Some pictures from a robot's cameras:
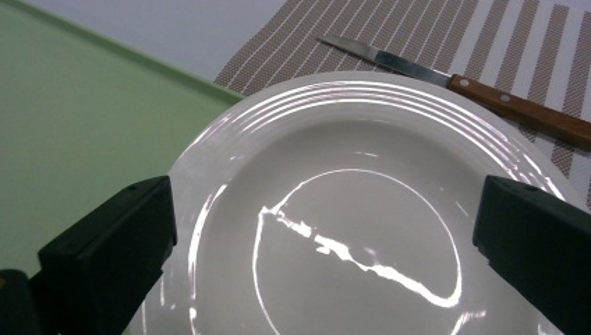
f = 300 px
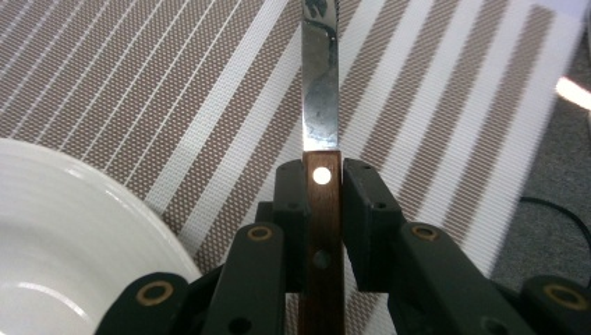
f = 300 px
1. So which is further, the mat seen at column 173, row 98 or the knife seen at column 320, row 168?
Looks like the mat.
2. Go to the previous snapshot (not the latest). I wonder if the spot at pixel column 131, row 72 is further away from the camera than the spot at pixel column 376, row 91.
yes
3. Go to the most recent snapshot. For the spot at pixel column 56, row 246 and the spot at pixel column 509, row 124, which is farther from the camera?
The spot at pixel column 509, row 124 lies farther out.
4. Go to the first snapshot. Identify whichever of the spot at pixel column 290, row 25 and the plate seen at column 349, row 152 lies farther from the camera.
The spot at pixel column 290, row 25, by depth.
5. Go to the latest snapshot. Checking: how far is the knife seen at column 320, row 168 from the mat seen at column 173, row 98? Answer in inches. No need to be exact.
About 4 inches, straight-line.
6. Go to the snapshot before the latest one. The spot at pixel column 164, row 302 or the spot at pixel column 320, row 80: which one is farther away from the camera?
The spot at pixel column 320, row 80 is further away.
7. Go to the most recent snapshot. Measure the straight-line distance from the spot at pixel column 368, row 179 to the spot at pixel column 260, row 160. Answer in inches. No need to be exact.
The distance is about 3 inches.
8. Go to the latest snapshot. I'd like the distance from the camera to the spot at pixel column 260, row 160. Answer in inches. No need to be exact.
It's 6 inches away.
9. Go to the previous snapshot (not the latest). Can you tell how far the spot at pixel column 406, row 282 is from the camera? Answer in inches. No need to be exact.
6 inches or so.
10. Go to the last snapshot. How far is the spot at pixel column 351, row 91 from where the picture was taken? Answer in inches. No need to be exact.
Roughly 6 inches.
